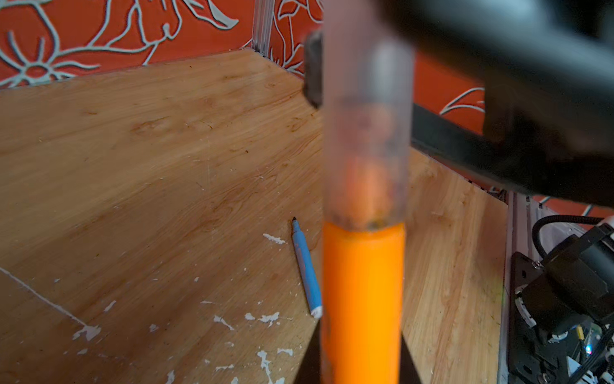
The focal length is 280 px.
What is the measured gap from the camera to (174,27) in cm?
60.3

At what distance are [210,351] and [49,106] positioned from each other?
0.396m

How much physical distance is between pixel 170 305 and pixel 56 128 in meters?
0.290

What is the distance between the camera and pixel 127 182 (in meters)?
0.382

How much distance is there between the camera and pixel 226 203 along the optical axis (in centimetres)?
39.0

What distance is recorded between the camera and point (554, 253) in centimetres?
30.0

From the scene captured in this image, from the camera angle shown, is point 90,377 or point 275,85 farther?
point 275,85

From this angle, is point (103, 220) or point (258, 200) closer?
point (103, 220)

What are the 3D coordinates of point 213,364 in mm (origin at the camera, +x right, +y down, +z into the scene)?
(-78, 138, 270)

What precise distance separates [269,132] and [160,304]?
30.3 centimetres

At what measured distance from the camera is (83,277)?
30.1cm

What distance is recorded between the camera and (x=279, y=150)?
19.12 inches

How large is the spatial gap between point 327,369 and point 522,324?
41.8cm

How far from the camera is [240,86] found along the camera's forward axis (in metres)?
0.594

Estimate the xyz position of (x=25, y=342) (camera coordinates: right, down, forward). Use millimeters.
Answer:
(-212, 106, 263)

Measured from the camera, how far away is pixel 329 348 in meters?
0.052

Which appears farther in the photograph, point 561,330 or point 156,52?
point 156,52
